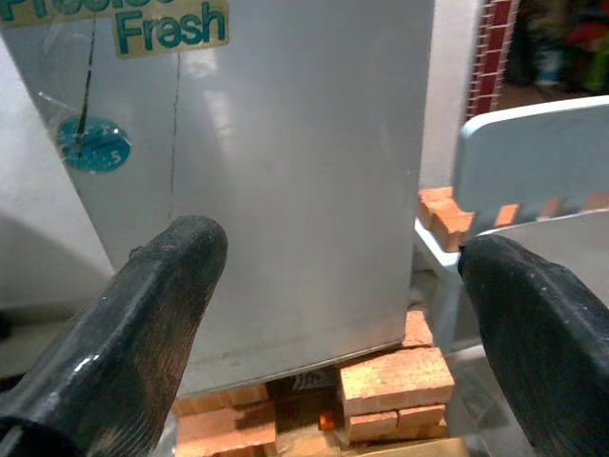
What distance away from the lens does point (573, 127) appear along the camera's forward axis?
57.5 centimetres

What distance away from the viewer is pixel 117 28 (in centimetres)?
35.1

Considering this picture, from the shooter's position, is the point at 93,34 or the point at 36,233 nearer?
the point at 93,34

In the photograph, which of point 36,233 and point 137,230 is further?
point 36,233

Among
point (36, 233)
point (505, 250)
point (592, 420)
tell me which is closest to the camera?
point (592, 420)

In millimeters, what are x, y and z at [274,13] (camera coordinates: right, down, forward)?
(-28, -204, 371)

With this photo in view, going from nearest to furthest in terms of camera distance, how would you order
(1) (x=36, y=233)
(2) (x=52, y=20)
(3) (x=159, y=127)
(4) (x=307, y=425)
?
(2) (x=52, y=20)
(3) (x=159, y=127)
(4) (x=307, y=425)
(1) (x=36, y=233)

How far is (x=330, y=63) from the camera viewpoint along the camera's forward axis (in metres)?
0.410

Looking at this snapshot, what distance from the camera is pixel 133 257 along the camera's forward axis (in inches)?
2.92

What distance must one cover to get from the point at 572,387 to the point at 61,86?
0.444 meters

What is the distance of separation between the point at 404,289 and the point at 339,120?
1.072 ft

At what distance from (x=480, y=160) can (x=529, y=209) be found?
0.178 metres

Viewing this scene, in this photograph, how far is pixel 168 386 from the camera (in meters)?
0.074

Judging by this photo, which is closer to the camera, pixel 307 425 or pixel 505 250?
pixel 505 250

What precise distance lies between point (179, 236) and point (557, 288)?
74 mm

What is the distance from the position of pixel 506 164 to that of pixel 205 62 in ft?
1.565

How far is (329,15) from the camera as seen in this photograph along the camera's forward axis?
1.261ft

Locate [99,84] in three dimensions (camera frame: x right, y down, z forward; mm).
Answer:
(-200, -137, 374)

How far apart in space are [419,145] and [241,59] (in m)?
0.245

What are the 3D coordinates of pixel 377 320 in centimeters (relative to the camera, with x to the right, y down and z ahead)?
(12.7, 16.7, 66.5)

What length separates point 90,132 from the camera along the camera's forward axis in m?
0.396

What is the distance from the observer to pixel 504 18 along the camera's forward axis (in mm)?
776

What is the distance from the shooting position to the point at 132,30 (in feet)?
1.162
